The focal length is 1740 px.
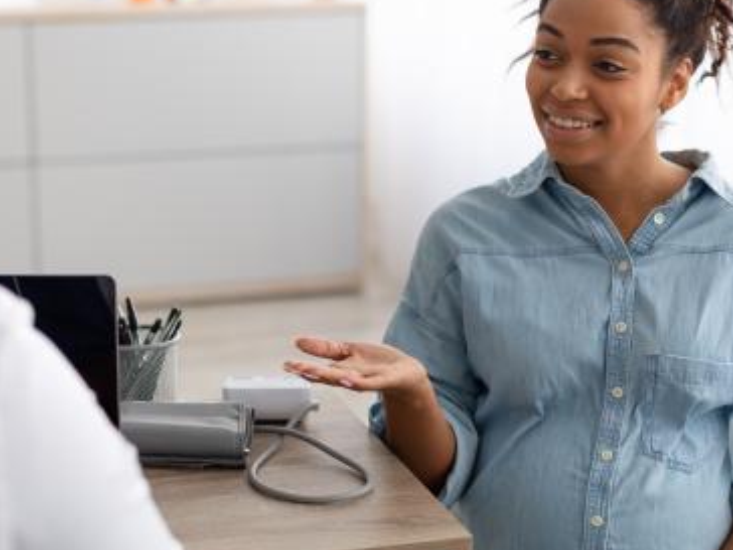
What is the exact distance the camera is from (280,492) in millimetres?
1716

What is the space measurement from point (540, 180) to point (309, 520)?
0.53m

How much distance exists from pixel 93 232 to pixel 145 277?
209 millimetres

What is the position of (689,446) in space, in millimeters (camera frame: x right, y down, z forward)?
(358, 189, 1925)

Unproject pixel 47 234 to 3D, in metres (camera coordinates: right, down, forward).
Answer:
(-0.94, -0.12, 5.14)

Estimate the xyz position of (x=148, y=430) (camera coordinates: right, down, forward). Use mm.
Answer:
(-228, 162, 1816)

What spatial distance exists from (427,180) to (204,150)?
0.68 meters

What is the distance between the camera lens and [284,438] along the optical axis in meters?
1.91

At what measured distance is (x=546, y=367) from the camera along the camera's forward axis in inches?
75.7

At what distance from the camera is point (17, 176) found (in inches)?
199

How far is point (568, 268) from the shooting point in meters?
1.96

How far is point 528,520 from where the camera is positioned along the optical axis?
6.24ft

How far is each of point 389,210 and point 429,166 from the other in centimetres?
44

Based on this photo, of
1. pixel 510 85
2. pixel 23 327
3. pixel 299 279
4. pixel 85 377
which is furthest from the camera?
pixel 299 279

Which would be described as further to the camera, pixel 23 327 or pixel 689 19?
pixel 689 19

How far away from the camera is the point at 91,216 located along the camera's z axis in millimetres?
5153

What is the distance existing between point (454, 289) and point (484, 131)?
2.83 meters

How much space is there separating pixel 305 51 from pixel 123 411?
11.4 ft

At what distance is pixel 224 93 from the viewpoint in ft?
16.9

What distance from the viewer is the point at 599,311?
194cm

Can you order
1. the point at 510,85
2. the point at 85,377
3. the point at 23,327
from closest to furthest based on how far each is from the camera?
1. the point at 23,327
2. the point at 85,377
3. the point at 510,85

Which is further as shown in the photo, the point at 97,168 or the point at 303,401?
the point at 97,168

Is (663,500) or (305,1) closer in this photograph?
(663,500)
